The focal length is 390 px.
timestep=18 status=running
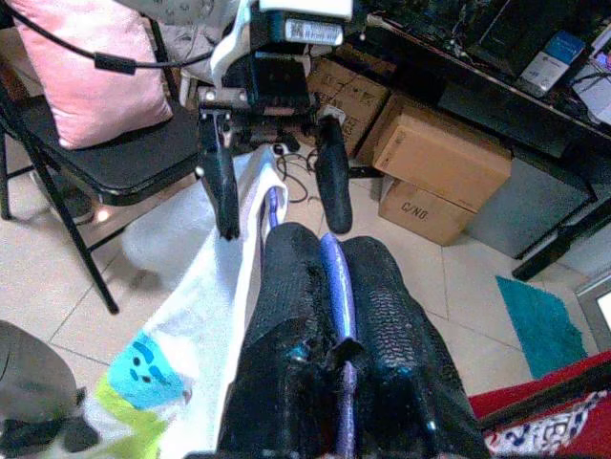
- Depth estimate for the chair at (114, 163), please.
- around 86 cm
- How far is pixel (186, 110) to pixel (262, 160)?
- around 90 cm
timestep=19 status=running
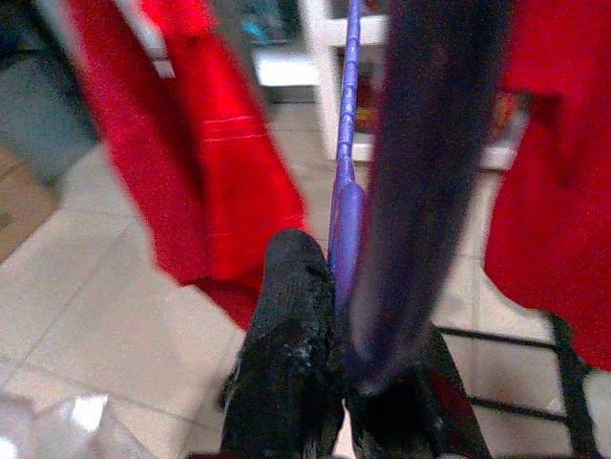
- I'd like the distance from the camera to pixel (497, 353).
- around 81 cm
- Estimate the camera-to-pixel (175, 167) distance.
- around 35 cm
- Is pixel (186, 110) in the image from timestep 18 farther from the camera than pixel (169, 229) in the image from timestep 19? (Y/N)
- Y
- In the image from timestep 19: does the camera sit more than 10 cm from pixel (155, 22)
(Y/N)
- Y
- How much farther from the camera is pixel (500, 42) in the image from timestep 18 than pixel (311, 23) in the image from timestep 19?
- 15 cm
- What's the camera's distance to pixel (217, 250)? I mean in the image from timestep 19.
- around 34 cm
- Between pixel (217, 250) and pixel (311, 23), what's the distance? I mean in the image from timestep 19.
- around 84 cm
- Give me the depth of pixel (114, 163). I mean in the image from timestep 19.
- around 33 cm
